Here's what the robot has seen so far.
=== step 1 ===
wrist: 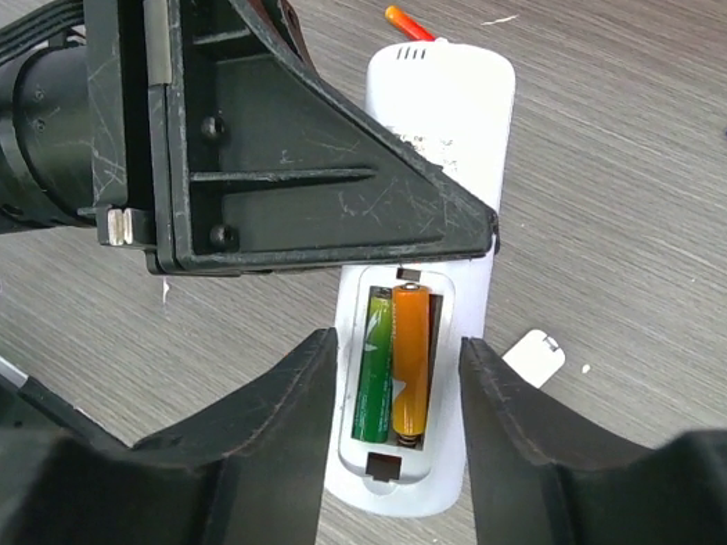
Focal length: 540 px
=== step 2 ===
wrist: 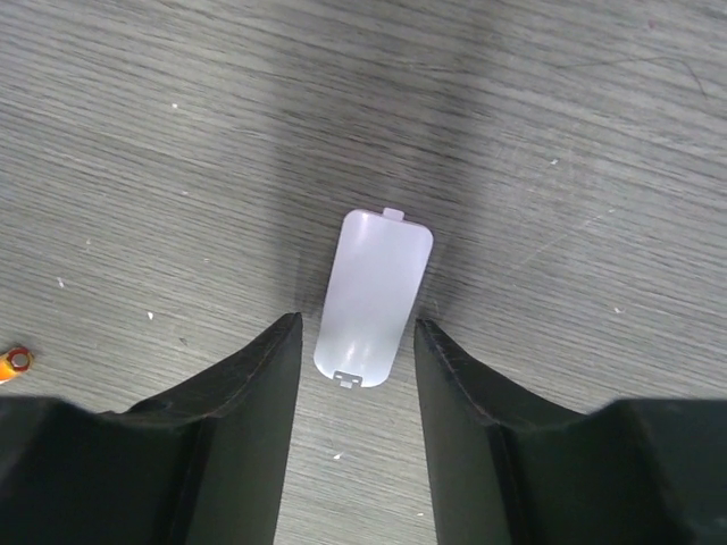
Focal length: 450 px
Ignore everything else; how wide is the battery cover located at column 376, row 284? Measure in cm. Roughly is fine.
3 centimetres
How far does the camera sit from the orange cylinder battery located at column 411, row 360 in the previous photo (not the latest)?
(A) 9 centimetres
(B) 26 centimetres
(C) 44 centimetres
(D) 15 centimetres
D
